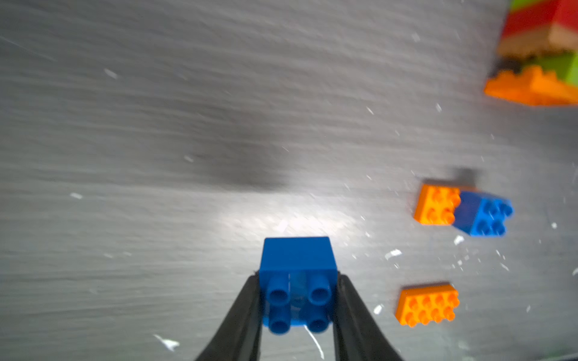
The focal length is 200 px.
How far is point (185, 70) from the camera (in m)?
0.119
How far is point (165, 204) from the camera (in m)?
0.135
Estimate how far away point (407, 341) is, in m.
0.225
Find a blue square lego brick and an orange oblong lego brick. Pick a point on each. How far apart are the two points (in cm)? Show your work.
Blue square lego brick: at (298, 271), depth ≈ 7.4 cm
Orange oblong lego brick: at (530, 83), depth ≈ 14.1 cm
Offset across the image ≈ 18.9 cm
Depth offset = 14.1 - 7.4 = 6.7 cm
Total distance = √(offset across the image² + depth offset²) = √(18.9² + 6.7²) = 20.1 cm
